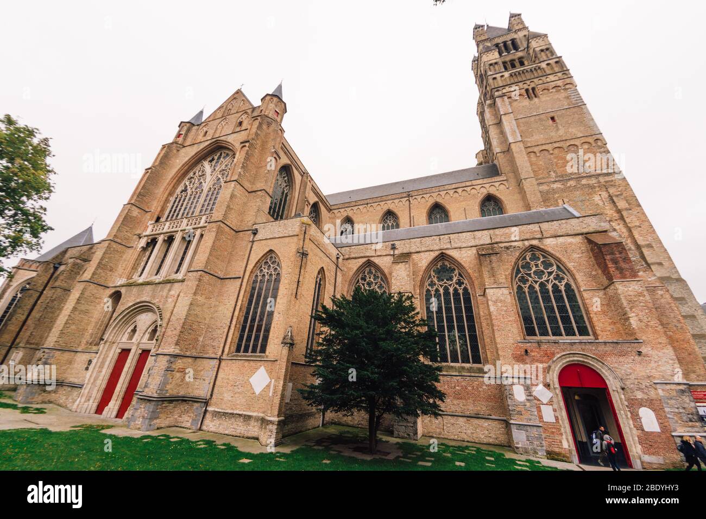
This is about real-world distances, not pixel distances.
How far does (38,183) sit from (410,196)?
76.2 feet

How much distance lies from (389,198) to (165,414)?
21440mm

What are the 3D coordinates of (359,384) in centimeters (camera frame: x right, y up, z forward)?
(20, -377, 757)

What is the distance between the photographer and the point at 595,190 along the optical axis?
55.7 feet

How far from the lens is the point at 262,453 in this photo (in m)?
7.51

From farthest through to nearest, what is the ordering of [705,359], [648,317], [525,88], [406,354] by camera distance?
[525,88] → [705,359] → [648,317] → [406,354]

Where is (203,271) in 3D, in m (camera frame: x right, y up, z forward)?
(-6.73, -0.54, 11.32)

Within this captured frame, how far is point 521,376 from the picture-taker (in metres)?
9.90

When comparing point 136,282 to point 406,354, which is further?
point 136,282

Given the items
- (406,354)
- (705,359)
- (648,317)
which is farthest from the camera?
(705,359)

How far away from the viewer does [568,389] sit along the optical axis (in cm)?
1078

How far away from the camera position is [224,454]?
7.05 metres

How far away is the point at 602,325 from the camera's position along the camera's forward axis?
33.6 feet

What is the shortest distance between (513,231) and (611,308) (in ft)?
16.2

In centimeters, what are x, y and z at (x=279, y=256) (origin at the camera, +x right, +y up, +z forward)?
(-349, 13, 1191)

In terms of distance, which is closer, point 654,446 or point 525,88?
point 654,446

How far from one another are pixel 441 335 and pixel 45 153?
21.7 metres

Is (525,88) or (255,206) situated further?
(525,88)

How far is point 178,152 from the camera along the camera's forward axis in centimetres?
1783

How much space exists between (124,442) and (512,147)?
27.6 m

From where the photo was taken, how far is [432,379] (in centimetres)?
803
